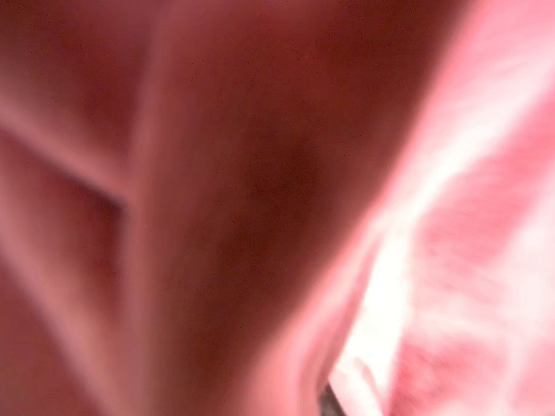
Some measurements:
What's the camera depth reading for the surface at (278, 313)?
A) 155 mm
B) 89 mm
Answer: B
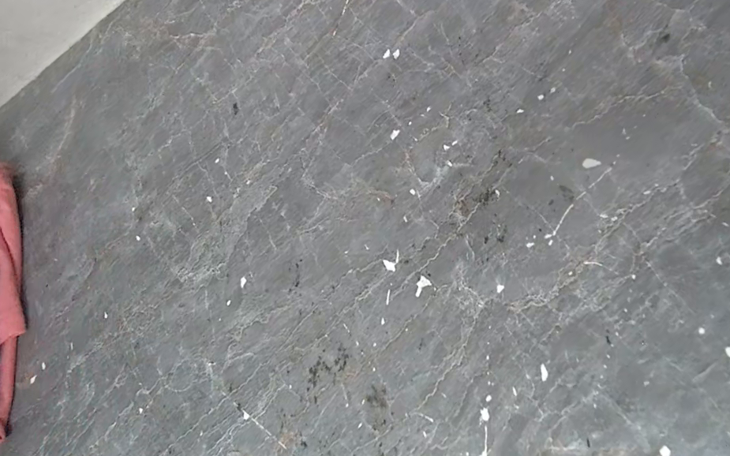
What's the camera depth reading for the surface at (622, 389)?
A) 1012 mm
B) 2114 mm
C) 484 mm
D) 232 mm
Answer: D
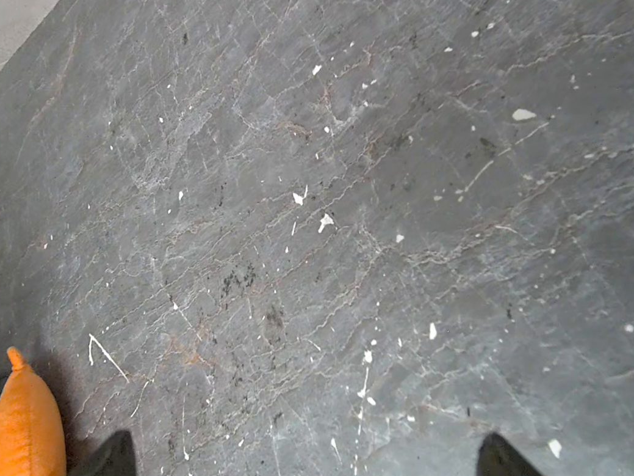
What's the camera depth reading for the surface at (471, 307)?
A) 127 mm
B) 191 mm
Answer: B
